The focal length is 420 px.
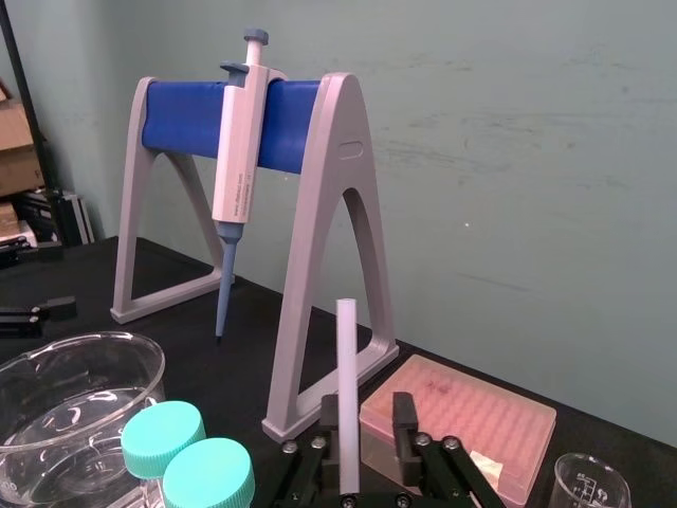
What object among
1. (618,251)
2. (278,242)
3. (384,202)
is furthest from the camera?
(278,242)

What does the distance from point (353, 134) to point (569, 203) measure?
1.333 ft

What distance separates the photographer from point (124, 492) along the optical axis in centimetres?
21.2

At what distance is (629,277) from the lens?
1.815 ft

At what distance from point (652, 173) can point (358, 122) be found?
0.421 metres

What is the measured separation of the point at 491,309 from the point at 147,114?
1.869 ft

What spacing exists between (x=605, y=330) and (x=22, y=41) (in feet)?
6.306

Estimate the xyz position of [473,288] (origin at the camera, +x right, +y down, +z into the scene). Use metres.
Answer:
(0.218, 0.046, 0.696)

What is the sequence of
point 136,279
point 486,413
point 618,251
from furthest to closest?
point 136,279, point 618,251, point 486,413

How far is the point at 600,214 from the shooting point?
1.812 feet

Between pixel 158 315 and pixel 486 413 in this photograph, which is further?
pixel 158 315

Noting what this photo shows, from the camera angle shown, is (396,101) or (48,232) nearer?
(396,101)

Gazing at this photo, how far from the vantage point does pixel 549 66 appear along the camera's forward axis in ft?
1.754

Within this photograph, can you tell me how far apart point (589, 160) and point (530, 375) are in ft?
1.152

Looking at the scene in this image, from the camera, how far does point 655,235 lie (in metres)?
0.522

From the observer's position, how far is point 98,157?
136.7cm

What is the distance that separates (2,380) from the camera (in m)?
0.227

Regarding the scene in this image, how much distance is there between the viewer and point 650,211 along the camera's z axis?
0.518 meters

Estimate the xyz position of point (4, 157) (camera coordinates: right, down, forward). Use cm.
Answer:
(-115.9, -35.5, 141.6)

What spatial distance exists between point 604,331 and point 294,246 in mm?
516

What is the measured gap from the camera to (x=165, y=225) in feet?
4.067

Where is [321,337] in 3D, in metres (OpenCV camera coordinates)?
(-0.025, 0.087, 0.475)
